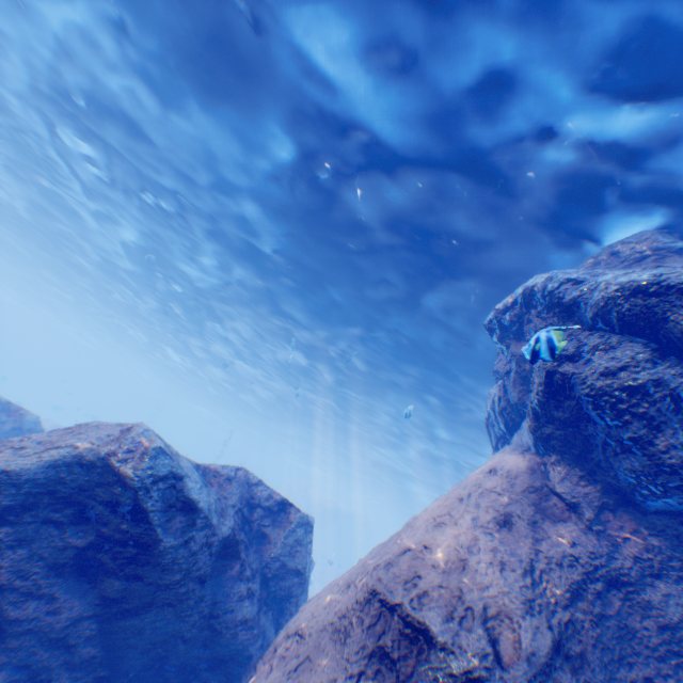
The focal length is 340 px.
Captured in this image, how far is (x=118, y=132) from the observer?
11523mm

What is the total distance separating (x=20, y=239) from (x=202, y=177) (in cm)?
2597

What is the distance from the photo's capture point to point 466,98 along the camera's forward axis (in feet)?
20.9

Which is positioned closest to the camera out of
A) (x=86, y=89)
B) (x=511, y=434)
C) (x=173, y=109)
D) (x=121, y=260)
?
(x=511, y=434)

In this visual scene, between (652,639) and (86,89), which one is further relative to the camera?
(86,89)

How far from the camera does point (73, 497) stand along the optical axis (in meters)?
5.33

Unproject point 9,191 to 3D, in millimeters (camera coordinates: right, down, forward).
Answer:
(-19545, -8816, 20078)

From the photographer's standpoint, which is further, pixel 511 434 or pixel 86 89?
pixel 86 89

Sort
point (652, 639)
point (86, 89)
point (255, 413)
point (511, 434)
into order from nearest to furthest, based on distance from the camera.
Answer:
point (652, 639) < point (511, 434) < point (86, 89) < point (255, 413)

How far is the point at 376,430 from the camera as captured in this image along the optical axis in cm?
2520

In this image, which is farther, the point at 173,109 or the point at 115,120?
the point at 115,120

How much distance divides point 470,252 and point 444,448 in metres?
16.0

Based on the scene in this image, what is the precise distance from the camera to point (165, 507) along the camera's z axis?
17.3ft

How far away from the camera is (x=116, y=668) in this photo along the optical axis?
540 centimetres

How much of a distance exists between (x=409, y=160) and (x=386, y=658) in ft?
29.0

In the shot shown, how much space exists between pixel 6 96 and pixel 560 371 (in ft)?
65.5

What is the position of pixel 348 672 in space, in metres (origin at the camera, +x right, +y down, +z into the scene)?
(0.09, 4.10, 4.23)

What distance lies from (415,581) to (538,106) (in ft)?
25.9

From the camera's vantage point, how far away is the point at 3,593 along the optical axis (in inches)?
194

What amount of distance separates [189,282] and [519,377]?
57.0 ft

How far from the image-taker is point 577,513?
17.2ft

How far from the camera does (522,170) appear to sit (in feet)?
22.6

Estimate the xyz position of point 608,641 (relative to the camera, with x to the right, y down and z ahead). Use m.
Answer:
(3.47, 3.90, 4.43)
